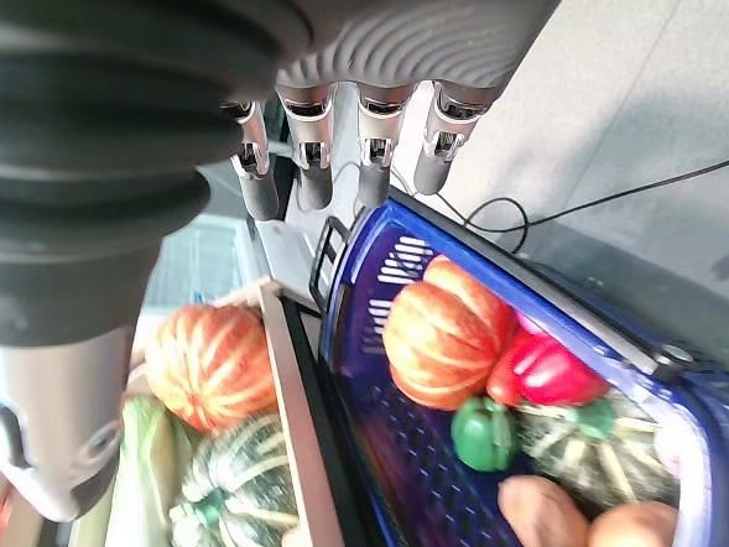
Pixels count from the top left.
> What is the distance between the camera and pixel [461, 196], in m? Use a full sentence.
Pixel [461, 196] sits 0.898 m from the camera.
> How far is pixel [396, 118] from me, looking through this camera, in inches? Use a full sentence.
The camera sees pixel [396, 118] at a depth of 5.7 in.
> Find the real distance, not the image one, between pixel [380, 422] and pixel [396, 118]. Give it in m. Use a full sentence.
Pixel [396, 118] lies at a distance from pixel [380, 422] of about 0.453 m.
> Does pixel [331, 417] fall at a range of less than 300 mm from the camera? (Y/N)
N.
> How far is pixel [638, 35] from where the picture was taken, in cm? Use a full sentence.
The camera sees pixel [638, 35] at a depth of 62.8 cm.
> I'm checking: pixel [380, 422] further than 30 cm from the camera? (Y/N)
Y.
